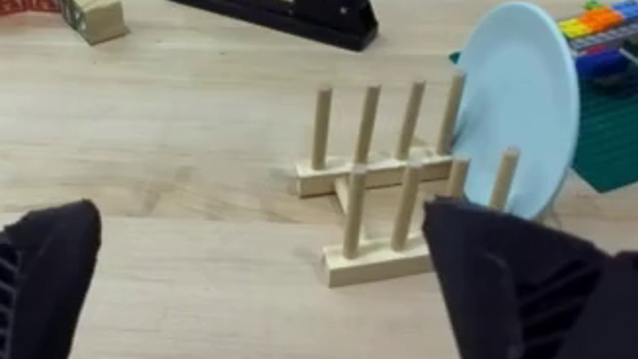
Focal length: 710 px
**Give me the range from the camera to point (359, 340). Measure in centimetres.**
34.5 cm

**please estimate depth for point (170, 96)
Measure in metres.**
0.487 m

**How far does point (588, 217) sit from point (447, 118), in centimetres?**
9.8 cm

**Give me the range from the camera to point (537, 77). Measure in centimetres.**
35.1 cm

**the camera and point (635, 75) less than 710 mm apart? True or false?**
True

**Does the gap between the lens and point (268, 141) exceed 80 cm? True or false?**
False

